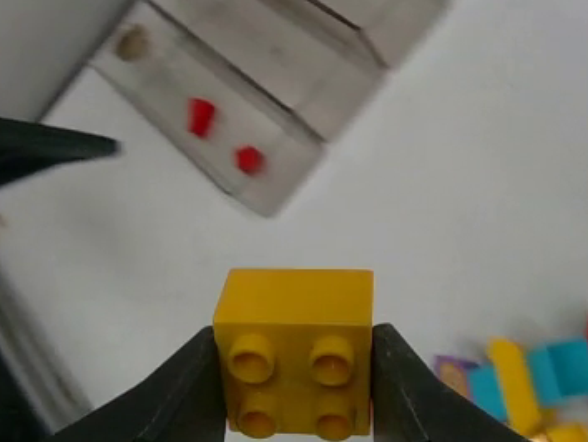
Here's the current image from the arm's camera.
What's the depth to the point at (253, 279)? 14 cm
What's the distance to the point at (565, 314) from the camera position? 42 cm
At what distance from the camera does the point at (301, 246) appear? 52 cm
How far does the point at (445, 58) lie from the point of view of this shot? 52 cm
Depth order question: does the point at (168, 95) come after the point at (364, 381) going away from the camera? yep
Where along the depth axis is the point at (309, 260), counting from the camera? 52 cm
Report the point-to-point distance between the point at (301, 246) and the point at (364, 381). 39 cm
